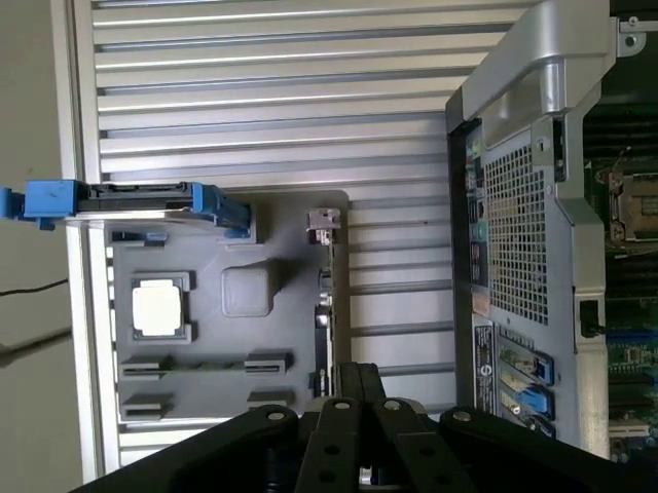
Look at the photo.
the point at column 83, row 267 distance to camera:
14.8 inches
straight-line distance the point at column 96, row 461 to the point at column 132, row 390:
3.3 inches
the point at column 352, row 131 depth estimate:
14.8 inches
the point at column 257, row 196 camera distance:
14.6 inches
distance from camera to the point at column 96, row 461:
15.1 inches
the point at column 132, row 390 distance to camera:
14.6 inches
